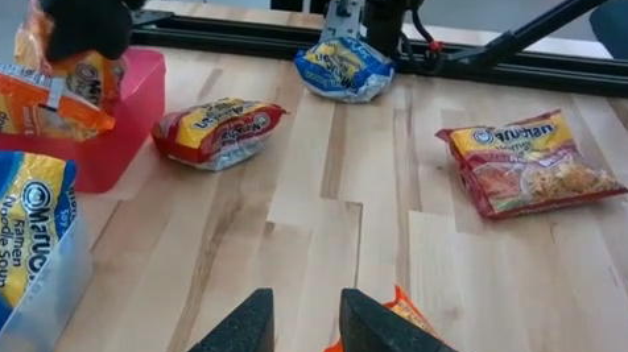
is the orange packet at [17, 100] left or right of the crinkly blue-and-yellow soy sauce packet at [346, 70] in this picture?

left

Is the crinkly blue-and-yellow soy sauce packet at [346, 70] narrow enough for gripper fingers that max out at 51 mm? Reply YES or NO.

NO

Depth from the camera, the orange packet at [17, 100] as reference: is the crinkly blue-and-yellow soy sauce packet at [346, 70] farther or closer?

farther

